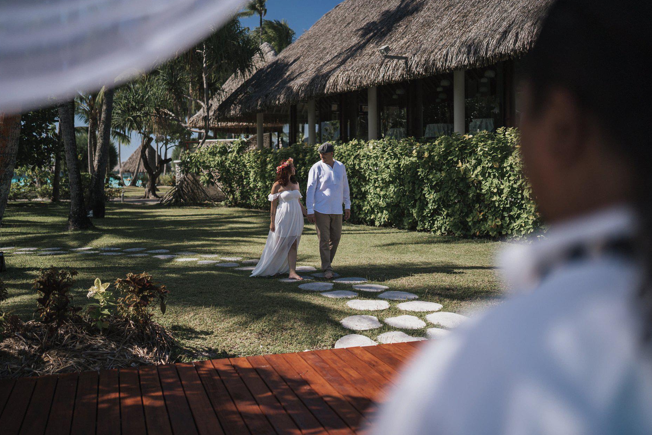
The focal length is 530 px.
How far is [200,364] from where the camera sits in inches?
140

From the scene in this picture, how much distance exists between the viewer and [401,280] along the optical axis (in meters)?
6.68

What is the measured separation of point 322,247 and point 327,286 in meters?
0.68

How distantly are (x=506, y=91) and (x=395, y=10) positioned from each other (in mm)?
4388

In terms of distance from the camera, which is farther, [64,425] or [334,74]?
[334,74]

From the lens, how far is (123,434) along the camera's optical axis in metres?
2.58

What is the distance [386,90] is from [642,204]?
16509 mm

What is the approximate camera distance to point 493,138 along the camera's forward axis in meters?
9.55

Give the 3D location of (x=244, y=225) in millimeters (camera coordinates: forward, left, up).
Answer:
(13624, 2102, -210)

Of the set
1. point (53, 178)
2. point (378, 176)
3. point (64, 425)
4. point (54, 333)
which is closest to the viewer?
point (64, 425)

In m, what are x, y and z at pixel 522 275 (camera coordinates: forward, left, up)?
(0.57, -0.21, -0.06)

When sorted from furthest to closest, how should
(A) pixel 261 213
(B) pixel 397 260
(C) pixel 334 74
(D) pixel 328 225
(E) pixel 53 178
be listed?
(E) pixel 53 178
(A) pixel 261 213
(C) pixel 334 74
(B) pixel 397 260
(D) pixel 328 225

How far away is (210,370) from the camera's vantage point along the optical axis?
3.45m

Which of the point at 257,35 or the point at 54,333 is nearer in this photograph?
the point at 54,333

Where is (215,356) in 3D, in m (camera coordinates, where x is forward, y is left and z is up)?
(4.15, 0.86, -1.09)

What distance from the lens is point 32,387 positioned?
125 inches

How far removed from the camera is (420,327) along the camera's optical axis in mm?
4740

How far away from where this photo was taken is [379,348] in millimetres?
3889

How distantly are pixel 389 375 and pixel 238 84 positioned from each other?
22.9m

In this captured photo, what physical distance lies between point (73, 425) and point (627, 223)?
289cm

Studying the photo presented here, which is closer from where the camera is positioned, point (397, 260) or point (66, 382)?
point (66, 382)

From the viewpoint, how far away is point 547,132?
553 millimetres

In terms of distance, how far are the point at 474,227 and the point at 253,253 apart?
4137 millimetres
